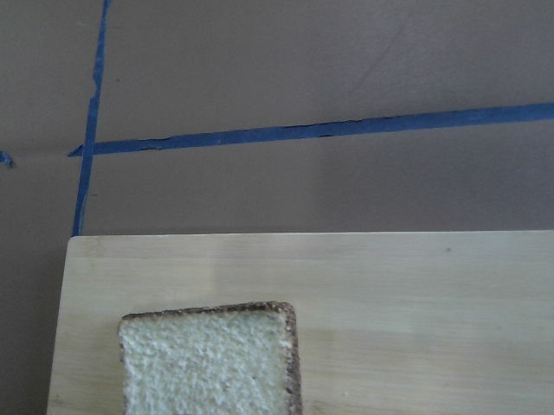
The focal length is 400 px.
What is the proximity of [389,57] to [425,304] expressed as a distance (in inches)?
6.34

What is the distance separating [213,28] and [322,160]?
0.465 ft

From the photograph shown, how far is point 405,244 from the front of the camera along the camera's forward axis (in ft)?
0.743

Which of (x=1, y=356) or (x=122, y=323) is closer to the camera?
(x=122, y=323)

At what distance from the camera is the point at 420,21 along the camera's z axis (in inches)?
10.48

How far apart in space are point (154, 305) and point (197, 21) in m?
0.219

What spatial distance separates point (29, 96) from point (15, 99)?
1.6 centimetres

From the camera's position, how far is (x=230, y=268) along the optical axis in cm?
25.1

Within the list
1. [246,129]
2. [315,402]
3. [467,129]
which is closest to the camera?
[315,402]

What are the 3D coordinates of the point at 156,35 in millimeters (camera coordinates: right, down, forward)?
(-98, -138, 324)

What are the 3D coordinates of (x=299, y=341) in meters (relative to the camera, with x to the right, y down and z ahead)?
(0.013, 0.077, 0.227)

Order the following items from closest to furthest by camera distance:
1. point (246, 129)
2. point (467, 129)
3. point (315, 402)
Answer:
1. point (315, 402)
2. point (467, 129)
3. point (246, 129)

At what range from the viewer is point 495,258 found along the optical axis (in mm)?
212

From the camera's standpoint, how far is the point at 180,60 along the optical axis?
31.2 cm

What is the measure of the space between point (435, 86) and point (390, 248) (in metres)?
0.109

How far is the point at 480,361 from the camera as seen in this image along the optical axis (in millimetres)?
202

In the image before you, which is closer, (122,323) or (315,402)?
(315,402)

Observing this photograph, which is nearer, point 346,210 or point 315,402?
point 315,402

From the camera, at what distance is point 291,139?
0.894 ft

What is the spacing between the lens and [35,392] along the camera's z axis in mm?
283

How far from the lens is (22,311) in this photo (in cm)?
30.1

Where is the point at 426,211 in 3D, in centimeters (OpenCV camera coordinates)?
(8.9, 0.3, 23.8)

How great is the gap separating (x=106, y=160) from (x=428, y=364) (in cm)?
26.3
